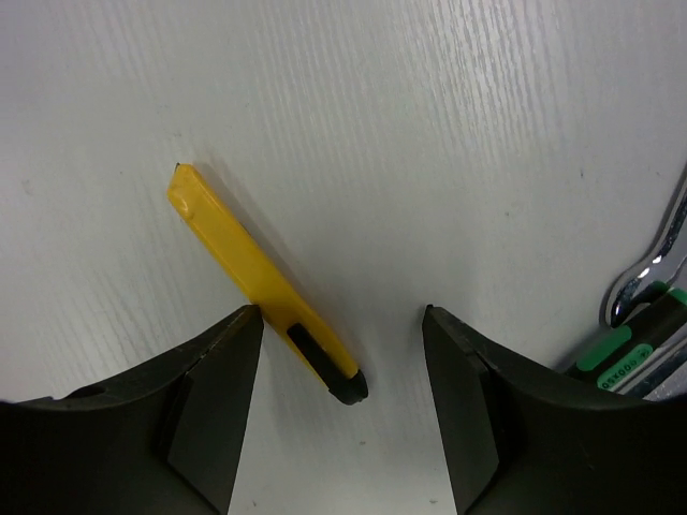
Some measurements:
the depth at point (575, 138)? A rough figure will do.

5 inches

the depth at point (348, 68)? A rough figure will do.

5 inches

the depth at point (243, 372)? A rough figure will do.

5 inches

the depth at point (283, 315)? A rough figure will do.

6 inches

